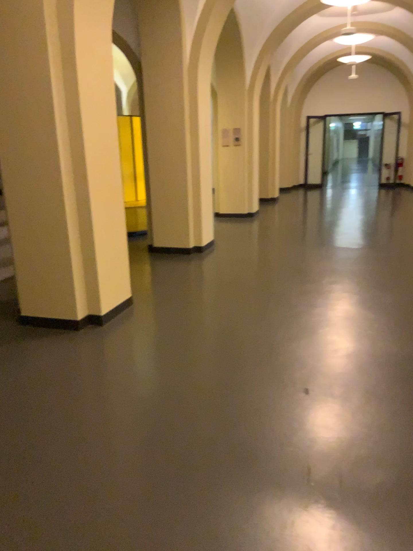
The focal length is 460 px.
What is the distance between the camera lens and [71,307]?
3.69 m

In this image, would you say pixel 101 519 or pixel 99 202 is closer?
pixel 101 519

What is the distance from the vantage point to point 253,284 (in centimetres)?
472

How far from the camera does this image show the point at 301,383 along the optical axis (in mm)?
2783

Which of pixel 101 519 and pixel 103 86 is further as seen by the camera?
pixel 103 86

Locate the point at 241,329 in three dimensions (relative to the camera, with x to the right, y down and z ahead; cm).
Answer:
(28, 47, 363)

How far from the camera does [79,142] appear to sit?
347 cm

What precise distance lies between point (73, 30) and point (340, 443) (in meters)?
3.16

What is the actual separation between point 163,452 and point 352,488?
33.5 inches

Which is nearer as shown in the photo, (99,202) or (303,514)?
(303,514)

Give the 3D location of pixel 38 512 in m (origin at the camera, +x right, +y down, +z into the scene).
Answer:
(-0.66, 0.97, 1.84)

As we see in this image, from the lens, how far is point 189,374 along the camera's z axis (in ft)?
9.57

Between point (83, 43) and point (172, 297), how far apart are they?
2262mm

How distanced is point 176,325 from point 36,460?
5.78ft

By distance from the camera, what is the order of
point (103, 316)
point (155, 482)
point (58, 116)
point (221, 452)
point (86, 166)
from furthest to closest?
point (103, 316) > point (86, 166) > point (58, 116) > point (221, 452) > point (155, 482)

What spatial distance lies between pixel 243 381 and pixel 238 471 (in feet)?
2.69

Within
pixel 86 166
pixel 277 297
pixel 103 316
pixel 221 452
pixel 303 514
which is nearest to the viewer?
pixel 303 514

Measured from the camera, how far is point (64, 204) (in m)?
3.46

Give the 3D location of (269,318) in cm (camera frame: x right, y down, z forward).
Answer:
(52, 41, 383)

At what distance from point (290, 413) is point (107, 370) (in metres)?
1.23

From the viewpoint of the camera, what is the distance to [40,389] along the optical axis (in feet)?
9.09

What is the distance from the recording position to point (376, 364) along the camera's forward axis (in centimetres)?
302

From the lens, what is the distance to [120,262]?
4137 millimetres
